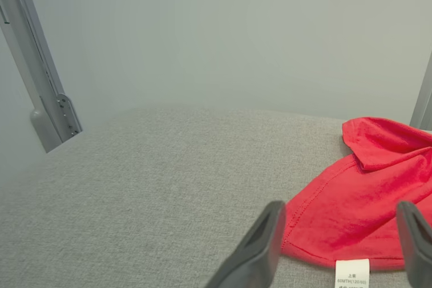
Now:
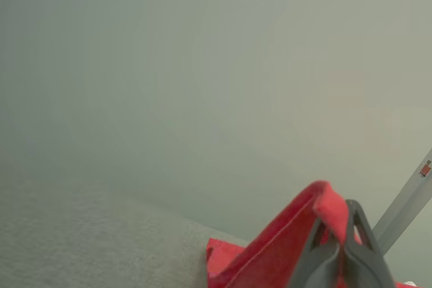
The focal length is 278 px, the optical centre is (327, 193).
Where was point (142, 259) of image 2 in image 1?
[259, 115]
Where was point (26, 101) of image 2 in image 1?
[154, 92]
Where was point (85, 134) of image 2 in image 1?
[194, 100]
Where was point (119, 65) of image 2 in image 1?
[199, 43]
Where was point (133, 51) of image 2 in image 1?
[204, 29]
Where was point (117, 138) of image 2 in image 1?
[213, 96]
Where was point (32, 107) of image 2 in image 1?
[159, 95]
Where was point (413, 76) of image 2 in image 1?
out of view
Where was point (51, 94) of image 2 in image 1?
[167, 80]
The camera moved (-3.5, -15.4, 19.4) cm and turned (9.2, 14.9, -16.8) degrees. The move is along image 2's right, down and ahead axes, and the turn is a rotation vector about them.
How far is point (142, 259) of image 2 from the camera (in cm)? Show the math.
In image 1: (259, 115)
Lens distortion: small
Corrected for the turn = (259, 115) rotated by (-9.2, -14.9, 16.8) degrees = (202, 128)
Disparity in y = 128 - 259 = -131 px
Pixels from centre = 128 - 193 = -65 px
Depth = (focal length * move down - pixels from centre * move ahead) / disparity = (278 * (-15.4) - (-65) * 19.4) / (-131) = (-4281.2 - (-1261)) / (-131) = -3020.2 / (-131) = 23.1 cm
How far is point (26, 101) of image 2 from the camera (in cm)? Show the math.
In image 1: (154, 92)
Lens distortion: too large to triangulate
Depth ~ 45.8 cm
